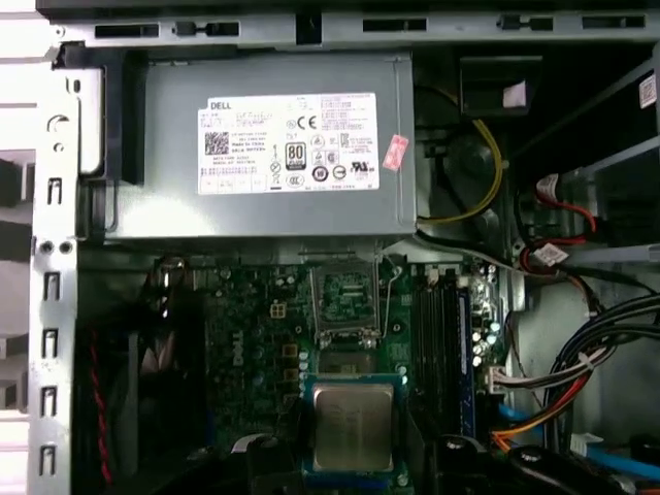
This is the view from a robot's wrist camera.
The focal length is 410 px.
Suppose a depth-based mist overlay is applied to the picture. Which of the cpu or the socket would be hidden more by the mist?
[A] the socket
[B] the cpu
A
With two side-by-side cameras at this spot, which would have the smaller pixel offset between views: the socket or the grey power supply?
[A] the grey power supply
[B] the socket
B
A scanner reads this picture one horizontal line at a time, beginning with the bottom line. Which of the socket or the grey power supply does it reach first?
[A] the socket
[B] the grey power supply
A
